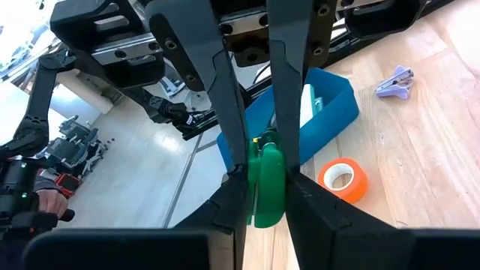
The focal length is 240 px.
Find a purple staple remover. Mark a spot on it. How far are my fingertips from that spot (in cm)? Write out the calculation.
Where the fingertips would meet: at (264, 177), depth ≈ 10.9 cm
Purple staple remover: at (395, 86), depth ≈ 37.2 cm
Ahead = object depth - fingertip depth = 37.2 - 10.9 = 26.3 cm
Right of the fingertips ≈ 22.9 cm
Down from the fingertips ≈ -9.6 cm
Total distance = √(ahead² + right² + down²) = √(26.3² + 22.9² + (-9.6)²) = 36.2 cm
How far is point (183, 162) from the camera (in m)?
2.738
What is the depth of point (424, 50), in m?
0.402
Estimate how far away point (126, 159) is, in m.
4.135
